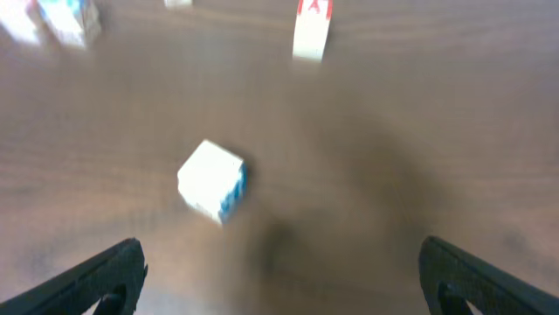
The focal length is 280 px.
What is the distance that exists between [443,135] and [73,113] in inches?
11.44

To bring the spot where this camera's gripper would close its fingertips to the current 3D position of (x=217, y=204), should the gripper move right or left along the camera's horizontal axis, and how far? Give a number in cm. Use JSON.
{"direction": "left", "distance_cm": 3.6}

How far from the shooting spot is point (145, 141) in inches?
8.28

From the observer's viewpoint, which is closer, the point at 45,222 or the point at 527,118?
the point at 45,222

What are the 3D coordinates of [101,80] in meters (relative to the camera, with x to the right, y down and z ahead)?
(-0.147, -0.063, 0.236)

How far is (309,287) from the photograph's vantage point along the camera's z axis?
0.17m

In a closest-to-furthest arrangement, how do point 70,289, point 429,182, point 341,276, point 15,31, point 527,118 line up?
point 70,289 < point 341,276 < point 429,182 < point 527,118 < point 15,31

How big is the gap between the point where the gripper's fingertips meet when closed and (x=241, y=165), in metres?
0.09

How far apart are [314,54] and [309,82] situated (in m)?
0.04

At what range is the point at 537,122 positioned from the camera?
23.1 cm

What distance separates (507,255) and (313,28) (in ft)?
0.74

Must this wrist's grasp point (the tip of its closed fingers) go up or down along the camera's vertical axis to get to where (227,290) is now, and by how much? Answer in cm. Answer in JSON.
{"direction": "down", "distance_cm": 4.4}

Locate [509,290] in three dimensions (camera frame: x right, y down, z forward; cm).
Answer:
(5.0, 2.9, 6.1)

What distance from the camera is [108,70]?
0.795ft

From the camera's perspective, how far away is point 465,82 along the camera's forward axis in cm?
25.0

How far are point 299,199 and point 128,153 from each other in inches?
5.00

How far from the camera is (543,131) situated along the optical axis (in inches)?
8.94

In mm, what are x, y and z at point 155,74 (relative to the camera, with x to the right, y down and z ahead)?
(-104, -70, 242)

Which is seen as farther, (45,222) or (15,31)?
(15,31)

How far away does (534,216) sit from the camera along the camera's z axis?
7.59 inches

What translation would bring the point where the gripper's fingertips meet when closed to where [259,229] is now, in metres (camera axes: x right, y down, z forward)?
(-0.011, 0.012, 0.088)

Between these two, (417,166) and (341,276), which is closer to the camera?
(341,276)

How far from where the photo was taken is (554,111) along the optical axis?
237mm

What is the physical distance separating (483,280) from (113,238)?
18.8 cm

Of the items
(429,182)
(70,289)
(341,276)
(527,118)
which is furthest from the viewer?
(527,118)

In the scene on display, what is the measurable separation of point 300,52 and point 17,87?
239 millimetres

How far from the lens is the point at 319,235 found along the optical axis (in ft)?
0.60
